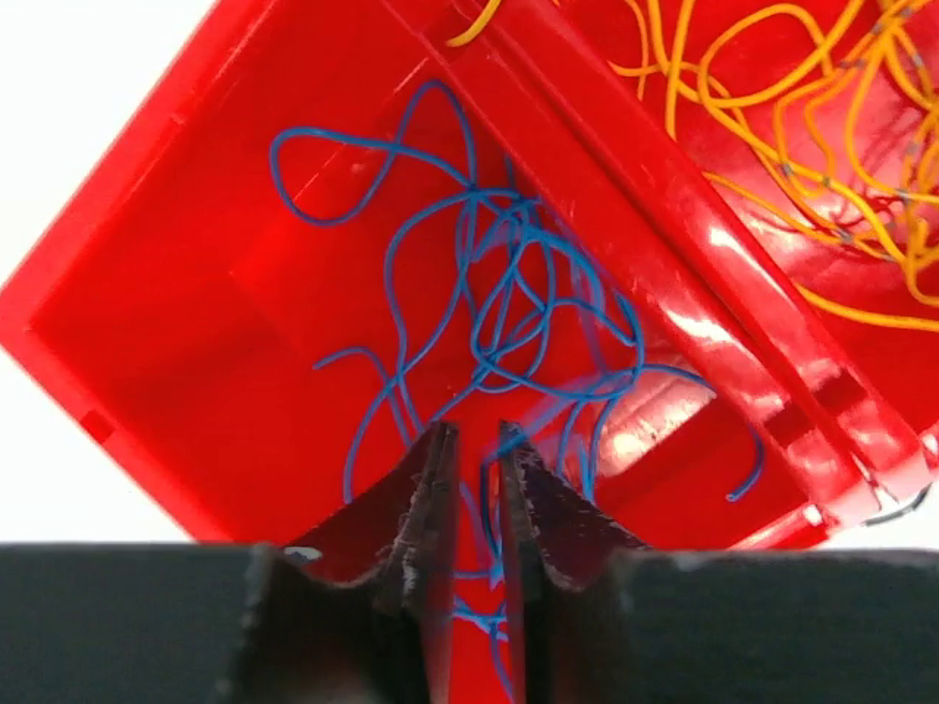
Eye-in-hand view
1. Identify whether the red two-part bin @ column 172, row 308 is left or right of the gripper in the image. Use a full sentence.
Horizontally, the red two-part bin @ column 172, row 308 is offset from the gripper to the left.
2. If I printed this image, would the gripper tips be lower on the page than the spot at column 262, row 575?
No.
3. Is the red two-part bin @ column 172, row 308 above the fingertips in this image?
Yes.
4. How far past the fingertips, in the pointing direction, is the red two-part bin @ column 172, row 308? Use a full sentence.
In the gripper's forward direction, the gap from the tips to the red two-part bin @ column 172, row 308 measures 48 millimetres.
